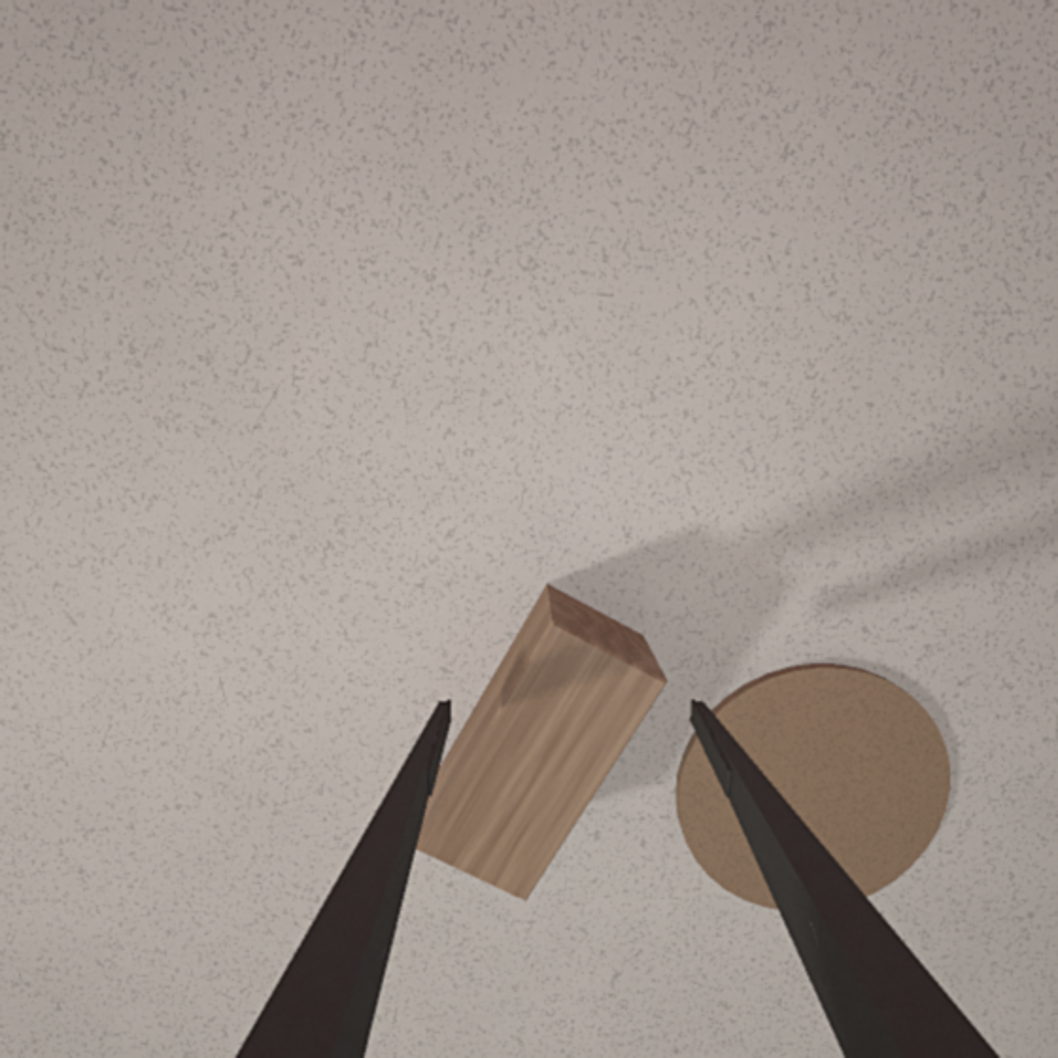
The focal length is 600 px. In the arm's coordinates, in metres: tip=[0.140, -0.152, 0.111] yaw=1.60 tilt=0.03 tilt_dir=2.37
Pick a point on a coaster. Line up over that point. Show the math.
Coaster: at (830, 773)
Where the gripper would land: (562, 658)
Gap right in the image ≈ 0.096 m
Gap up in the image ≈ -0.043 m
Image right, in the arm's axes = (cos(yaw), sin(yaw)) = (cos(1.60), sin(1.60)) = (-0.029, 1.000)
Image up, in the arm's axes = (-sin(yaw), cos(yaw)) = (-1.000, -0.029)
Move = gap right · image right + gap up · image up = 0.096 · (-0.029, 1.000) + (-0.043) · (-1.000, -0.029) = (0.040, 0.097) m
Target = tip + move = (0.140, -0.152) + (0.040, 0.097) = (0.180, -0.055) m
Distance to move = √(0.040² + 0.097²) = 0.105 m
Already lined up (within 0.02 m)? 0.105 ≥ 0.02, so no
